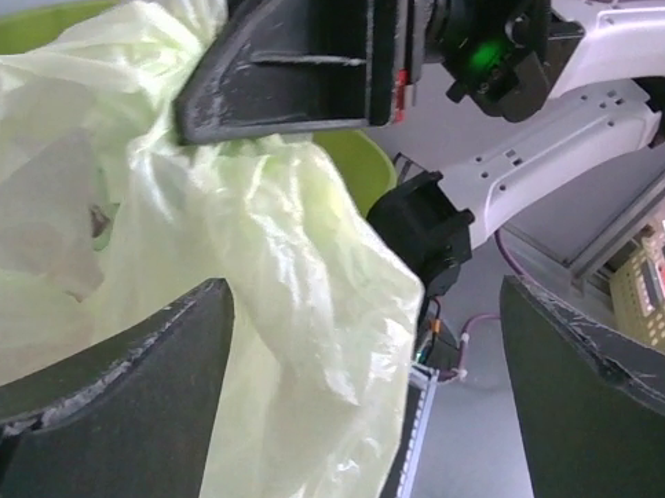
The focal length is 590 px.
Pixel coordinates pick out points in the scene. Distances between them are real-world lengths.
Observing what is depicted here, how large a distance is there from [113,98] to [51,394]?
3.97 inches

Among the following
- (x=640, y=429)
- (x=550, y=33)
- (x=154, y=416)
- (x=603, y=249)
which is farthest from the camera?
(x=603, y=249)

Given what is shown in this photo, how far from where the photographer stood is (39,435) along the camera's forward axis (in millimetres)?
66

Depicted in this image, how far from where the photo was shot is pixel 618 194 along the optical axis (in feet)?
2.44

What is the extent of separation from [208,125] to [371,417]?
3.74 inches

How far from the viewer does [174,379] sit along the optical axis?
108 mm

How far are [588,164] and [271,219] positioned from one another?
1.296 feet

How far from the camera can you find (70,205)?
173 millimetres

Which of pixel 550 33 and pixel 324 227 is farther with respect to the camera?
pixel 550 33

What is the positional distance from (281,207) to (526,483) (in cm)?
45.1

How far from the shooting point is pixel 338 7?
0.679 feet

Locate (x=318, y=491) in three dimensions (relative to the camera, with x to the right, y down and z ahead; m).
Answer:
(-0.004, 0.068, 0.170)

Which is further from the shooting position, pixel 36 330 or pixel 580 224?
pixel 580 224

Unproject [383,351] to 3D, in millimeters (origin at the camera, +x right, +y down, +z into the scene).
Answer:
(15, 30, 174)

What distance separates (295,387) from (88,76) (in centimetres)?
10.0

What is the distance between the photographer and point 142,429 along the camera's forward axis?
0.311ft

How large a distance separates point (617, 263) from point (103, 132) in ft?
2.59

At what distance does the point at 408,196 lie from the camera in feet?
1.61

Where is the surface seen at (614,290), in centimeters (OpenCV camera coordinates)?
(38.8, 5.8, 79.2)

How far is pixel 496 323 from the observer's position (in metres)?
0.66

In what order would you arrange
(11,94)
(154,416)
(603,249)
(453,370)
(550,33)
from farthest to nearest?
1. (603,249)
2. (453,370)
3. (550,33)
4. (11,94)
5. (154,416)

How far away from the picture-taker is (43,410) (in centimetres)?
7.2

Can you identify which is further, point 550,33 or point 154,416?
point 550,33
